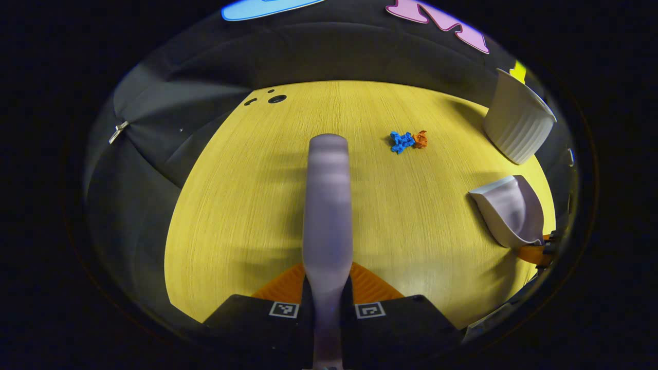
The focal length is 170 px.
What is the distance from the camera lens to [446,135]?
11.09 inches

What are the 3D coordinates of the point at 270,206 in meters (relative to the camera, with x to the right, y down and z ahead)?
(-0.081, 0.029, 0.216)

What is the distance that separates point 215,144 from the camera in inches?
12.26

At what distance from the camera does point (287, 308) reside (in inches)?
2.41

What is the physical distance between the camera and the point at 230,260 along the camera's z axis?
17.4 cm

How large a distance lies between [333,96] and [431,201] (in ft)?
1.223

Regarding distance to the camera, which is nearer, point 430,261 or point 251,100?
point 430,261

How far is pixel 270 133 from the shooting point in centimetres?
30.6

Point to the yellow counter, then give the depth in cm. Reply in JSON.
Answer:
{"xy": [231, 205], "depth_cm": 22.0}

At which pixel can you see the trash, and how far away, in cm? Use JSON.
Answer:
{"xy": [407, 140], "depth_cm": 24.9}

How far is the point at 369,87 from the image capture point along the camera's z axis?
0.407 m

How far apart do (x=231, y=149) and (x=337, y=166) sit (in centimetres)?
27.6

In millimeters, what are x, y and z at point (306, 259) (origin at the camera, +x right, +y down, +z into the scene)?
(-15, 55, 102)

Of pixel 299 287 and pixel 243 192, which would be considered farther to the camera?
pixel 243 192

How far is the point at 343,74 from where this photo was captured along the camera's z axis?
0.405 meters

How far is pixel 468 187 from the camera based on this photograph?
0.690ft

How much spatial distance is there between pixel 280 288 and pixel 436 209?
8.68 inches

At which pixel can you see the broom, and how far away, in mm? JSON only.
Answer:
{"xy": [327, 205], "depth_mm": 114}

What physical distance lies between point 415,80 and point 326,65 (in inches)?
11.71

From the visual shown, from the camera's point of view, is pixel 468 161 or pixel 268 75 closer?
pixel 468 161
